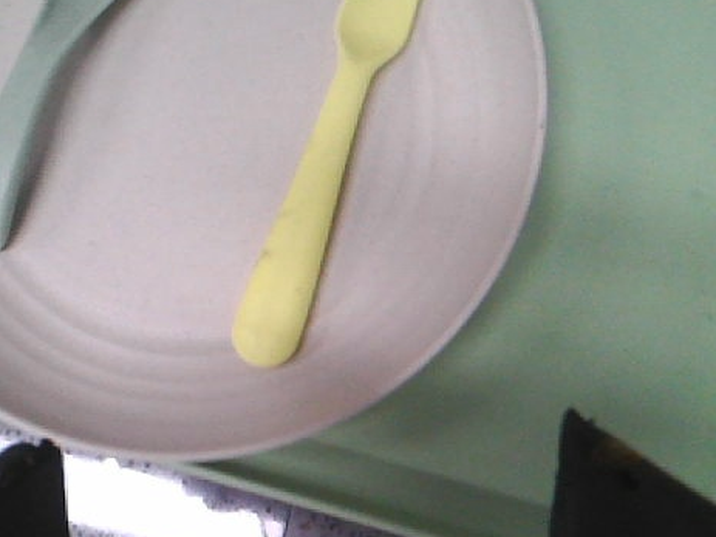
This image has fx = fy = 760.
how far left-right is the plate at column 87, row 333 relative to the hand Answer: 3 inches to the left
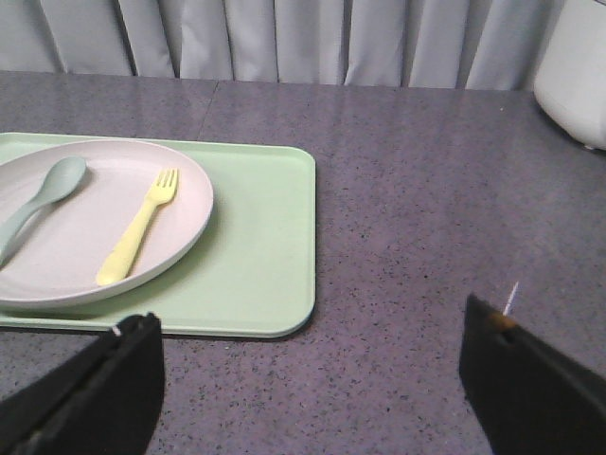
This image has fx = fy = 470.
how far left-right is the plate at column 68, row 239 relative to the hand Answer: 8 inches to the left
